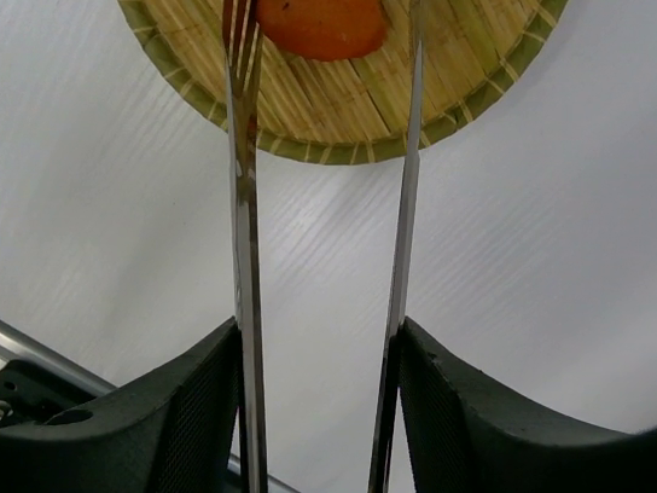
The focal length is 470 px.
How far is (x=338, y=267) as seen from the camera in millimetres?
255

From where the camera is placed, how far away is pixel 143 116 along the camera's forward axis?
0.728 feet

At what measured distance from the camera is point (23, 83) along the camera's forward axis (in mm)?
217

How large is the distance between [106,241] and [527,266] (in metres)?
0.225

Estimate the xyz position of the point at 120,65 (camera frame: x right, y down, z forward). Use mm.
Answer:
(-93, -81, 212)

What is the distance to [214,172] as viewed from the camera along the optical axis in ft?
0.764

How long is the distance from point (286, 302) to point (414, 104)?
127mm

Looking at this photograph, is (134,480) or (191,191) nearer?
(134,480)

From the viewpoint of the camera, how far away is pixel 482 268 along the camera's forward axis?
253mm

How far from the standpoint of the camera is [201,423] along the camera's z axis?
9.3 centimetres

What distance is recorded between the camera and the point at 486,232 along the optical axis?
244 mm

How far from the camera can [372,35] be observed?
0.600ft

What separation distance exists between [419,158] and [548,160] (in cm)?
6.2

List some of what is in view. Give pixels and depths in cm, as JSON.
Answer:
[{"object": "yellow woven plate", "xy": [475, 51], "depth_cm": 19.3}]

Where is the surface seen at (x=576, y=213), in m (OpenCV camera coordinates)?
(0.125, -0.017, 0.238)

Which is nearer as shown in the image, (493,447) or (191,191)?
(493,447)

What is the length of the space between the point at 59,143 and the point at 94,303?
0.093 metres
